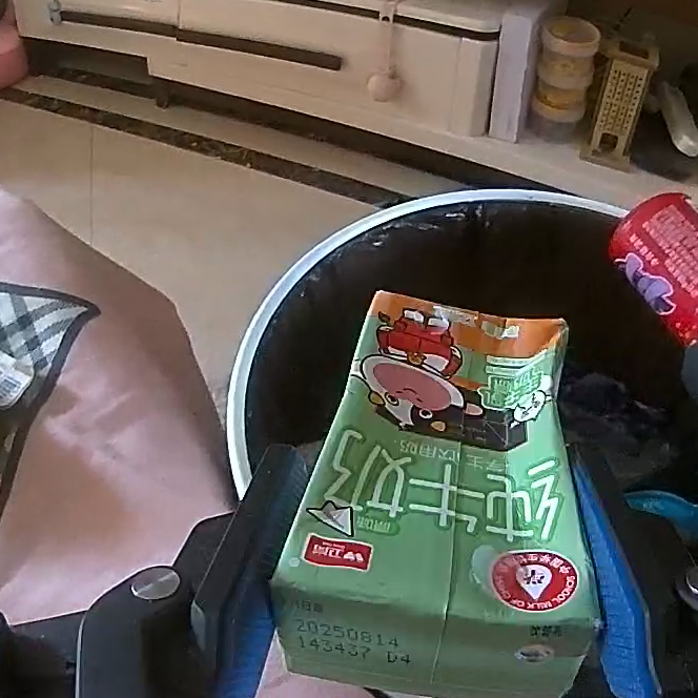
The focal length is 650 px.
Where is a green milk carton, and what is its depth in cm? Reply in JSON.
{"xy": [432, 568], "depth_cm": 8.7}
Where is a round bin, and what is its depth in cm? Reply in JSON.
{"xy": [478, 250], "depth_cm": 26.7}
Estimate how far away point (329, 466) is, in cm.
10.3
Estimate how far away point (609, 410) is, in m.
0.267
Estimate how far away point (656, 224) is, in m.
0.160
